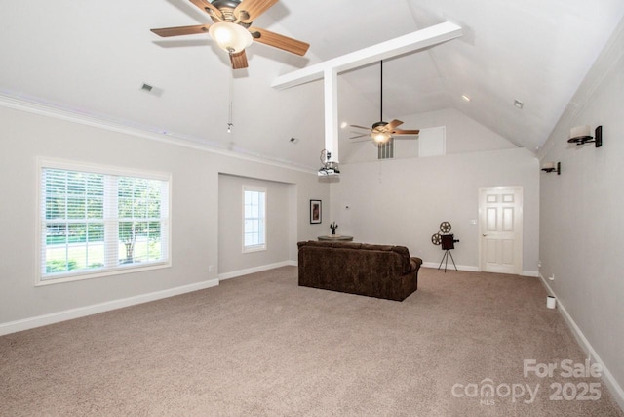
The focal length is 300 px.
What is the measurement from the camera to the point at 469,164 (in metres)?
7.38

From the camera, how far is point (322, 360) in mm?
2850

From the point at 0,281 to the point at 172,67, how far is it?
10.7ft

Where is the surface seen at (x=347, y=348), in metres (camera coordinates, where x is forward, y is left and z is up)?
(3.12, -0.37, -1.44)

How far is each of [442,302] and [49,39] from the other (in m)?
5.98

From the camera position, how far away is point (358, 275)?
16.6 feet

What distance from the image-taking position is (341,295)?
507 centimetres

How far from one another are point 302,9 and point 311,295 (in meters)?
4.28

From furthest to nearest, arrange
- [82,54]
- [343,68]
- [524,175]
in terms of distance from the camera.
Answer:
1. [524,175]
2. [343,68]
3. [82,54]

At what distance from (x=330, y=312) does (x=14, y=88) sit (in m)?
4.68

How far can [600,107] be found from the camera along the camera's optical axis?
2.64 metres

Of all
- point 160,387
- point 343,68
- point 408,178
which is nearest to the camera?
point 160,387

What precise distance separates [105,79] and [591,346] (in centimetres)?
608

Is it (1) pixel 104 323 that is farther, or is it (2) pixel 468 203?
(2) pixel 468 203

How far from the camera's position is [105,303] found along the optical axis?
14.0ft

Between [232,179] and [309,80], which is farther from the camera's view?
[232,179]

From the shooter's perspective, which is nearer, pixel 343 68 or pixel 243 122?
pixel 343 68

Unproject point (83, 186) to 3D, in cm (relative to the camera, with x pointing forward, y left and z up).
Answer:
(410, 311, 31)

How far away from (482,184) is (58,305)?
826 cm

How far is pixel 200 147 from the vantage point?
5.61m

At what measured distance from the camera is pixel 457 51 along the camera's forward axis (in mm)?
4066

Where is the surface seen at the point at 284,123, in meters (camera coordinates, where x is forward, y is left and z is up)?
(6.38, 0.59, 1.80)

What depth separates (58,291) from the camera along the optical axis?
3.85 m
